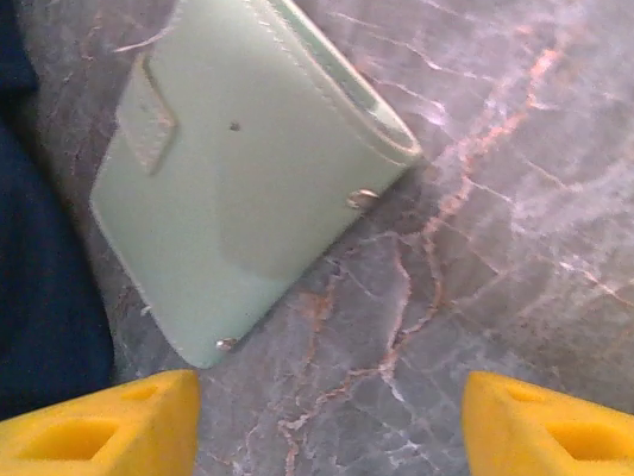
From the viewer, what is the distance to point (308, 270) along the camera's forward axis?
0.447 ft

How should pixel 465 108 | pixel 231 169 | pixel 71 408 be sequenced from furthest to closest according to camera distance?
pixel 231 169, pixel 465 108, pixel 71 408

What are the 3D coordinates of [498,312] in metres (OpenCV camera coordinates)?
(0.042, 0.017, 0.105)

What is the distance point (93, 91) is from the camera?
18.4cm

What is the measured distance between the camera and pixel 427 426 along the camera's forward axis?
122mm

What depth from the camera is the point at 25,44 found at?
0.209 metres

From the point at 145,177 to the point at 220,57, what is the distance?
0.157 feet

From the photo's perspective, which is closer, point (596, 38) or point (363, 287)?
point (596, 38)

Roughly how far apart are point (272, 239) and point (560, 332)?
71mm

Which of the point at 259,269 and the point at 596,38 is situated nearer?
the point at 596,38

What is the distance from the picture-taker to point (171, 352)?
0.185 meters

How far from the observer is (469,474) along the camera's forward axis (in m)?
0.118

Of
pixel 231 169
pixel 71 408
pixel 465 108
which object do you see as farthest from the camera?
pixel 231 169

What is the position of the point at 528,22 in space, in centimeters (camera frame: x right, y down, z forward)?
(4.3, -4.4, 9.0)

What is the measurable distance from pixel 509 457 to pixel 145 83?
129 millimetres

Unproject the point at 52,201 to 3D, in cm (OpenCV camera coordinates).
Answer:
(-11.4, -1.6, 20.3)

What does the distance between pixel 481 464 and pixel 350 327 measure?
0.053 meters

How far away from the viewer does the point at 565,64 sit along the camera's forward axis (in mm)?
88

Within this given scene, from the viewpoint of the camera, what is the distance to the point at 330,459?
0.145 metres

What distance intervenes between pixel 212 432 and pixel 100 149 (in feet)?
0.392

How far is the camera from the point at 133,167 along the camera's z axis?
5.78 inches

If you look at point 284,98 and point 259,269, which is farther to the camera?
point 259,269
